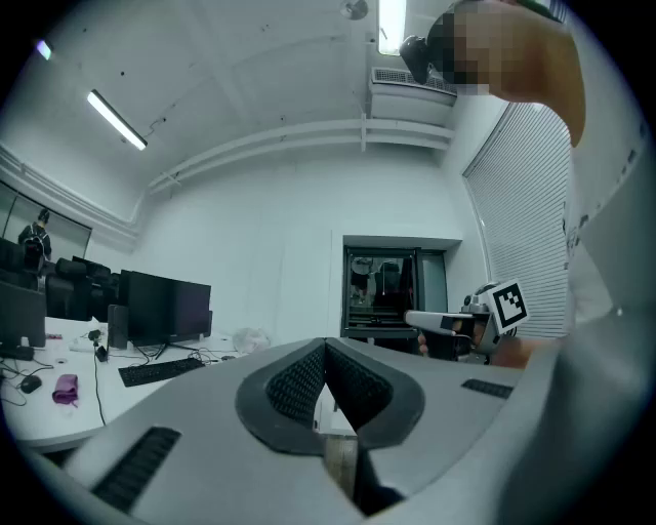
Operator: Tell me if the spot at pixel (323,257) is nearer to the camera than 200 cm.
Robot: yes
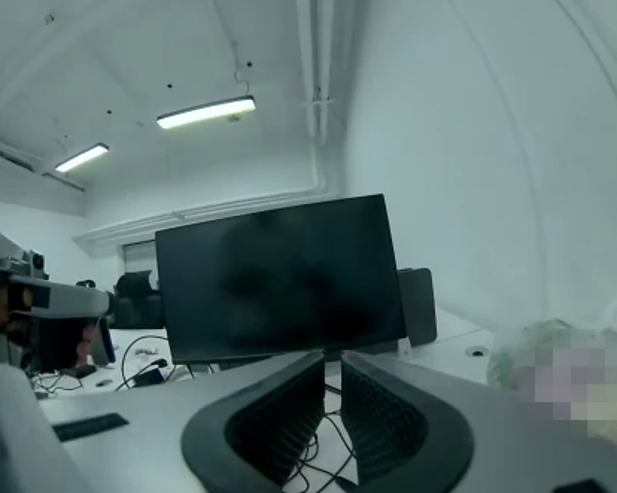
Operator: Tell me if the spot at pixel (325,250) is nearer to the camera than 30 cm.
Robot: no
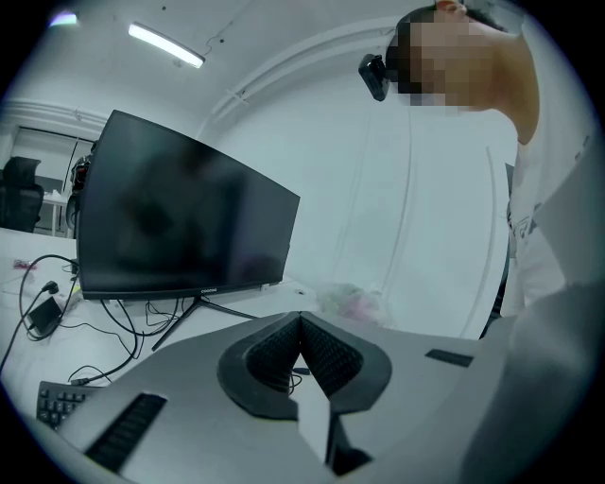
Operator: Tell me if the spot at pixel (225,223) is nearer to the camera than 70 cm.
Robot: yes
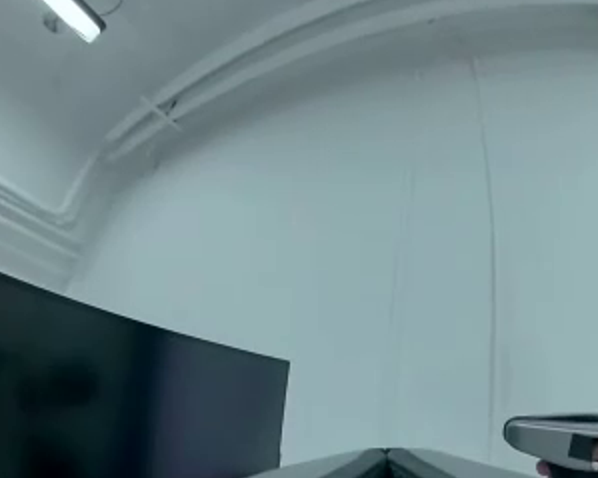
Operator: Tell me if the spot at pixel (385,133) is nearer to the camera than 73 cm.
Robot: no
